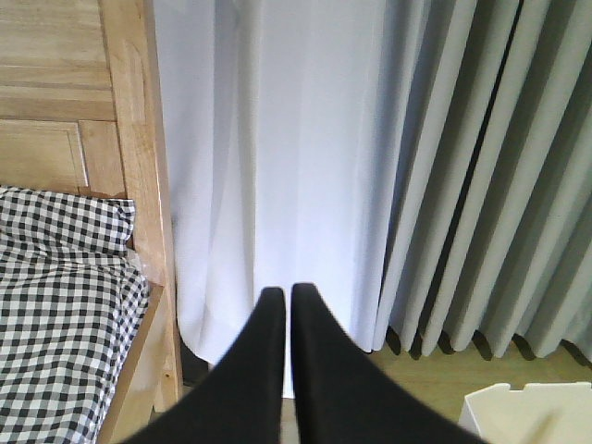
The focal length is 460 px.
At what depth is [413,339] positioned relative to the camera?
50.87 inches

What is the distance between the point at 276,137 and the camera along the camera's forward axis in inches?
34.18

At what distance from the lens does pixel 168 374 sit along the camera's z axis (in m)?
1.054

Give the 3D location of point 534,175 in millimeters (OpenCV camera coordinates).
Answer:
(567, -66, 1059)

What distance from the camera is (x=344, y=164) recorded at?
2.997 ft

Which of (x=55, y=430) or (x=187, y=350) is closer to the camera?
(x=55, y=430)

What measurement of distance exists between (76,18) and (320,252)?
622mm

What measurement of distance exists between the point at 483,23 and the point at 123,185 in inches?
29.94

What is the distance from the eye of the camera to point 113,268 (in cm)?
78.0

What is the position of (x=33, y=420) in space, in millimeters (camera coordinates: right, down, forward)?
(-294, 252, 538)

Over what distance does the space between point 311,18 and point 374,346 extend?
896 millimetres

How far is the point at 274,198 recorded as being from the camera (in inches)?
35.97

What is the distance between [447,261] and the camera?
1.159 m

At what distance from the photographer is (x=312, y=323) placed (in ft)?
0.313

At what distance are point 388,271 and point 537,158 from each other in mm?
429

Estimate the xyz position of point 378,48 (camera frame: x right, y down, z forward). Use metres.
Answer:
(0.166, -0.279, 0.827)

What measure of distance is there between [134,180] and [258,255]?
28.5 cm

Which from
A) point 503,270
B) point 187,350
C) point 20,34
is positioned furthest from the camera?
point 503,270

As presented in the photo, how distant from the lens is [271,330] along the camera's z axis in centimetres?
9.2

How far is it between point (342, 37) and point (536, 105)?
468 millimetres

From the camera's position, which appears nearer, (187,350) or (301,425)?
(301,425)

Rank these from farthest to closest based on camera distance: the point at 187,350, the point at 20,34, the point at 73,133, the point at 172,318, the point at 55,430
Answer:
the point at 187,350, the point at 172,318, the point at 73,133, the point at 20,34, the point at 55,430

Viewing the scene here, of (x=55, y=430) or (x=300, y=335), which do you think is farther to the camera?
(x=55, y=430)
